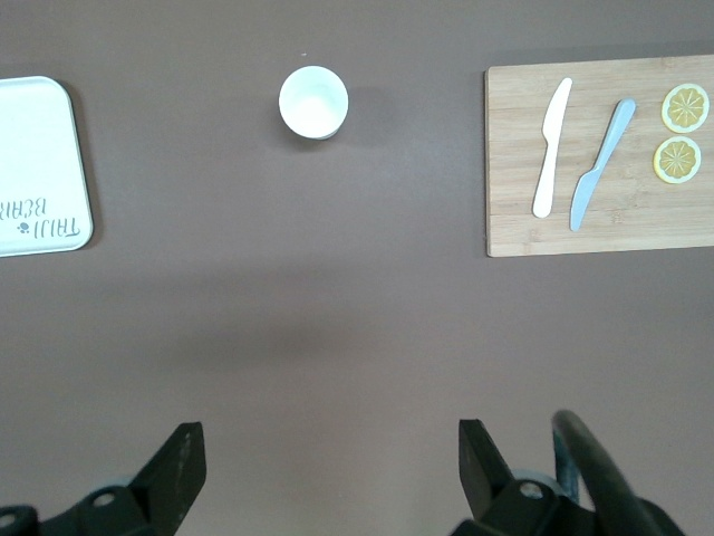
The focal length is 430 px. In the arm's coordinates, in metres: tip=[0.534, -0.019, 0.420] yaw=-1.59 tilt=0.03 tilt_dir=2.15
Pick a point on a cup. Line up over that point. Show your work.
Cup: pixel (314, 101)
Where the gripper would land: (355, 272)
Error right in the image: about -0.042 m
Error up in the image: about 0.205 m
Image right, in the arm's axes = (cos(yaw), sin(yaw)) = (cos(-1.59), sin(-1.59)) = (-0.019, -1.000)
Image up, in the arm's axes = (-sin(yaw), cos(yaw)) = (1.000, -0.019)
Move = error right * image right + error up * image up = -0.042 * (-0.019, -1.000) + 0.205 * (1.000, -0.019) = (0.206, 0.038) m
New position = tip + move = (0.534, -0.019) + (0.206, 0.038) = (0.740, 0.019) m
Length of the move = sqrt(0.206^2 + 0.038^2) = 0.209 m
Lined up before the move (within 0.02 m)? 0.209 >= 0.02, so no
